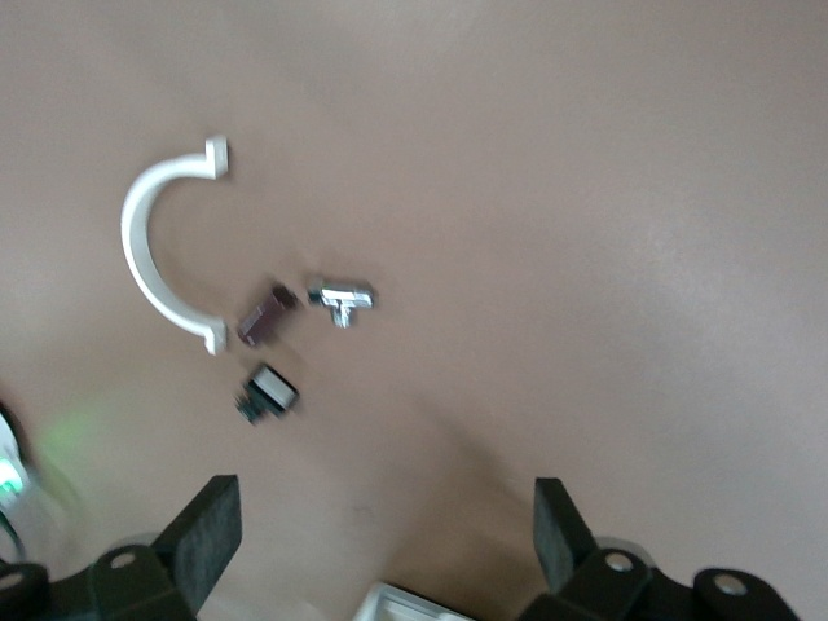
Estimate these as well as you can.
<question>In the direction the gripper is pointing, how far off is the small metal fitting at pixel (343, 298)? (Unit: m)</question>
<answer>About 0.296 m</answer>
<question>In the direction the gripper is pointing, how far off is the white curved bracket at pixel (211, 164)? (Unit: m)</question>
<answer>About 0.270 m</answer>
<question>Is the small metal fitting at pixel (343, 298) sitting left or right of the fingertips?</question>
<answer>Left</answer>
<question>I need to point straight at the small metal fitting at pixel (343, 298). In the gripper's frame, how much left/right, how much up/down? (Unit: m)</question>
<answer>Left 0.058 m, up 0.053 m</answer>
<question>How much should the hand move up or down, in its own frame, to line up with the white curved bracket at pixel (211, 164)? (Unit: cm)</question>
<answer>Up 16.6 cm</answer>
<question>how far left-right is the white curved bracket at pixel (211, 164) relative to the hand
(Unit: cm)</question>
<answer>Left 16.4 cm</answer>
